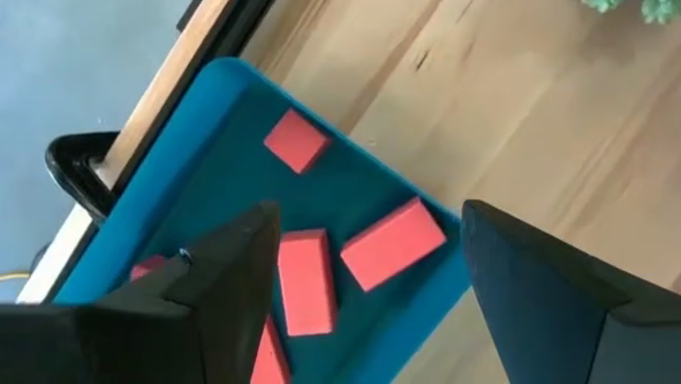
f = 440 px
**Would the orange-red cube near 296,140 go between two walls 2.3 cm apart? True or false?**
false

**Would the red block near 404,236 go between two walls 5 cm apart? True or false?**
true

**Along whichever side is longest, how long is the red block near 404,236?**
It comes to about 6.0 cm.

